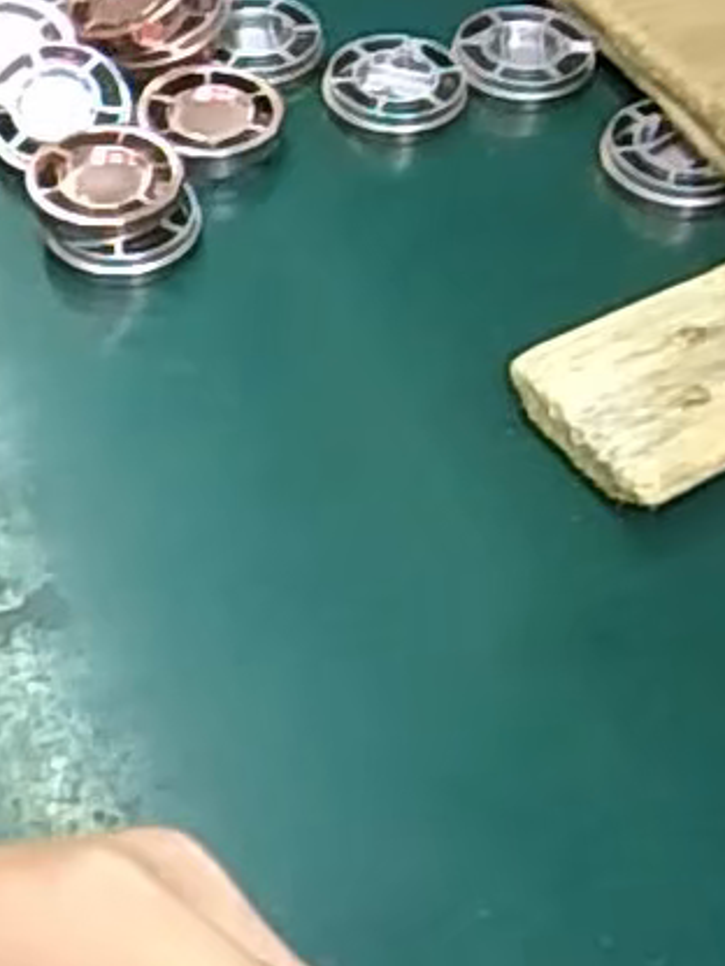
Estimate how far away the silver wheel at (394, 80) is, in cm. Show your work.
Opposite edges: (319, 86), (469, 86)
Real size ≈ 4.2 cm
Size in pixels = 469 - 319 = 150 px
Focal length ≈ 1530 px
Distance = focal length × real size / size in pixels = 1530 × 4.2 / 150 = 42.8 cm
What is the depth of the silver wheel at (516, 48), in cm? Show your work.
Opposite edges: (451, 52), (597, 52)
Real size ≈ 4.2 cm
Size in pixels = 597 - 451 = 146 px
Distance = focal length × real size / size in pixels = 1530 × 4.2 / 146 = 44.0 cm
